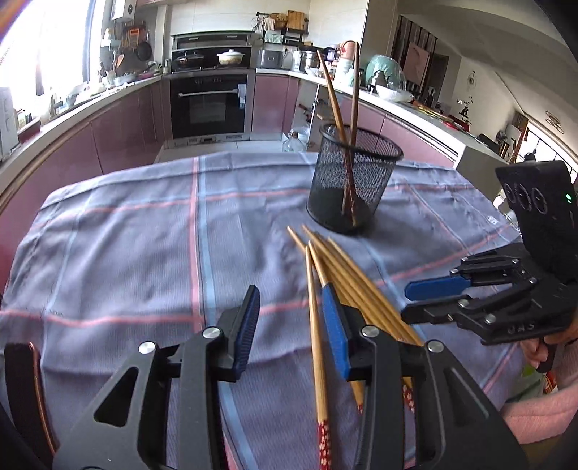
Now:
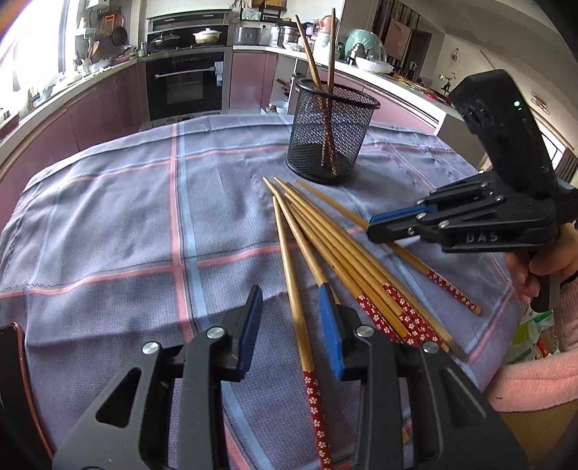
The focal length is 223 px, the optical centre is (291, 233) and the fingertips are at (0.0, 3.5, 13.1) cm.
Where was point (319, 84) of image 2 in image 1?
[342, 128]
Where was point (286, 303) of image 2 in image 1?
[301, 360]
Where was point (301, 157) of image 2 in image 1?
[322, 204]
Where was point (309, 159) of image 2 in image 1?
[330, 206]
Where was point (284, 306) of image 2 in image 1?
[297, 362]
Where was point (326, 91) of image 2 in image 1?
[349, 141]
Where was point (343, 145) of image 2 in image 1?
[365, 192]
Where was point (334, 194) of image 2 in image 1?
[353, 247]
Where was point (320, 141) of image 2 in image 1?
[342, 187]
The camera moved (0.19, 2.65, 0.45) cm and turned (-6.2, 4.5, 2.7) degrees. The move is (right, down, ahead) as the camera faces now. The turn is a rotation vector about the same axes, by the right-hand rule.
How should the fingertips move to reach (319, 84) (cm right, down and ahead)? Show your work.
Match in image 1: (342, 128)
Lens distortion: too large to triangulate
Depth by eye ≈ 20.8 cm
Right of the camera ≈ 3.1 cm
Down from the camera ≈ -16.7 cm
Offset = (right, down, depth) - fingertips = (3.1, -16.7, 20.8) - (0.0, 3.5, 13.1) = (3.1, -20.2, 7.7) cm
Between the fingers? no
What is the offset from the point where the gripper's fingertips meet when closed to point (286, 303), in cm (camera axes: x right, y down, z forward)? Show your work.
Match in image 1: (301, 360)
Lens distortion: too large to triangulate
Depth by eye ≈ 14.1 cm
Right of the camera ≈ -0.3 cm
Down from the camera ≈ 4.6 cm
Offset = (right, down, depth) - fingertips = (-0.3, 4.6, 14.1) - (0.0, 3.5, 13.1) = (-0.3, 1.1, 1.0) cm
Between the fingers? maybe
